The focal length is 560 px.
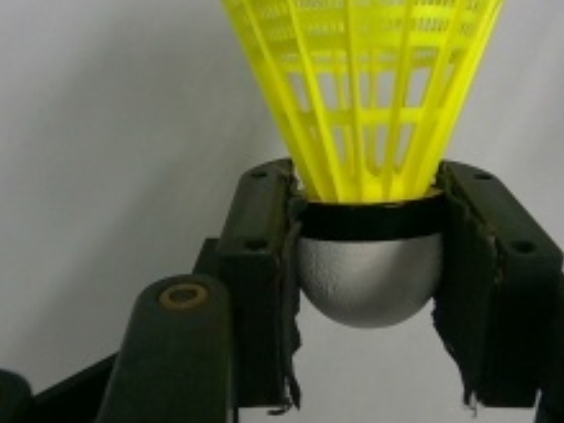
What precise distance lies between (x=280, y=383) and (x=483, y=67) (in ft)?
0.426

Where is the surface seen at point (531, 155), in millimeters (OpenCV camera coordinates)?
(79, -18, 170)

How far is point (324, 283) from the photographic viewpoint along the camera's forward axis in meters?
0.091

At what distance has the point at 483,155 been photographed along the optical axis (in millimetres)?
168

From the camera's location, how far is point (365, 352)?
0.527 feet

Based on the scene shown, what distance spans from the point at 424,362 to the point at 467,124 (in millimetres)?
73

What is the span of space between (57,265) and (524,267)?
0.124 m

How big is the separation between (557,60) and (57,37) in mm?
153

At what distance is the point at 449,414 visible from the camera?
0.531ft

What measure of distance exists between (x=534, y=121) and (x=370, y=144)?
0.110 m

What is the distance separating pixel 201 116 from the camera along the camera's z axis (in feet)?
0.525

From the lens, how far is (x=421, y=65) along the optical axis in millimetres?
81

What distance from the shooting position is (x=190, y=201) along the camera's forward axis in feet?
0.519

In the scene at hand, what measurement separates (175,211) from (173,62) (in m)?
0.043

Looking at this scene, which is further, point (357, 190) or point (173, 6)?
point (173, 6)

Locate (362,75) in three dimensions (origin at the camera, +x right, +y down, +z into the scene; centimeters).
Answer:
(1.2, -2.0, 8.1)

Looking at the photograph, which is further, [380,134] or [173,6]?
[173,6]

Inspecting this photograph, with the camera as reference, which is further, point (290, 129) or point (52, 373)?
point (52, 373)

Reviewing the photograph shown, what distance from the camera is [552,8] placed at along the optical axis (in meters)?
0.174

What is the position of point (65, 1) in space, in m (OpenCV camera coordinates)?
(-0.061, -0.060, 0.158)

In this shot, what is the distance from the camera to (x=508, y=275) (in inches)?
2.82
